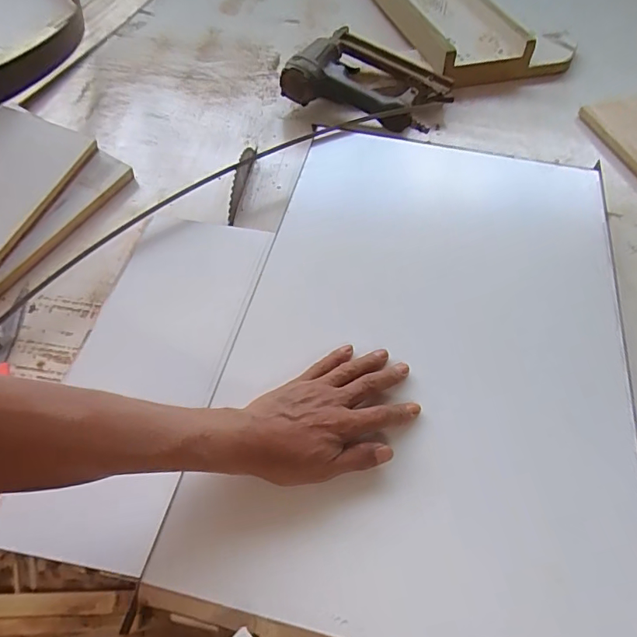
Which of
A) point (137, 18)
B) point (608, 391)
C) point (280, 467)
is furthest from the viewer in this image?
point (137, 18)

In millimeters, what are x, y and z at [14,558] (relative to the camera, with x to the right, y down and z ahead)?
(-658, 520, 1015)

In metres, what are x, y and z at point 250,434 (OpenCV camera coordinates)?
(-0.051, 0.087, 0.350)

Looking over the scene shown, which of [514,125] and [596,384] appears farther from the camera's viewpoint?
[514,125]

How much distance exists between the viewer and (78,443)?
0.288 meters

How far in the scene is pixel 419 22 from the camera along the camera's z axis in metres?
0.824

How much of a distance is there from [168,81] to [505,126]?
1.710 ft

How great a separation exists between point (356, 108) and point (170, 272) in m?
0.378

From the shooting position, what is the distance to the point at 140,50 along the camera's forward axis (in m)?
0.803

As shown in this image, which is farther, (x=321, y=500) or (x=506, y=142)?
(x=506, y=142)

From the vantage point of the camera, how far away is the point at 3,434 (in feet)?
0.865

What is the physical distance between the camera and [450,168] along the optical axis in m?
0.618

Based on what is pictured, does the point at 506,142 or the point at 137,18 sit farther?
the point at 137,18

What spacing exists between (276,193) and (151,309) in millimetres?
231

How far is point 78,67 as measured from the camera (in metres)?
0.760

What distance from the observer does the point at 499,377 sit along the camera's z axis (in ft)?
1.853

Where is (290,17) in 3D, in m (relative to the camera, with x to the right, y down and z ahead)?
(-0.052, -0.572, 0.891)

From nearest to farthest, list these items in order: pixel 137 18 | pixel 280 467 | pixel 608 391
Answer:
pixel 280 467
pixel 608 391
pixel 137 18

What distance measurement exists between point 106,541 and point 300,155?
50.5 cm

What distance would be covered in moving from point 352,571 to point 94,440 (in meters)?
0.322

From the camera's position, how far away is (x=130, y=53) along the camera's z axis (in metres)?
0.799

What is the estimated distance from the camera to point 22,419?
0.887ft

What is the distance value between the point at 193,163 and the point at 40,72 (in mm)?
238
